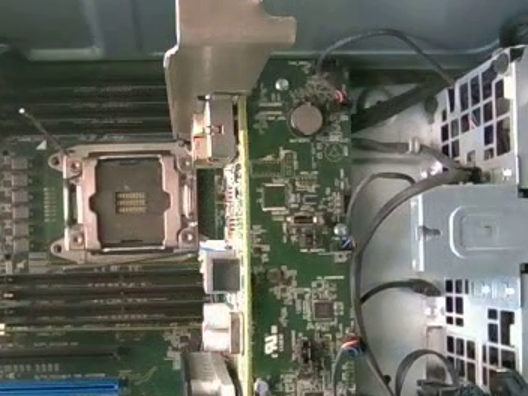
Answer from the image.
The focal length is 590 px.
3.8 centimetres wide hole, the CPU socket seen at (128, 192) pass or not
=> nope
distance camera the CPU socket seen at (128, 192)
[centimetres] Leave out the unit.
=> 37.5
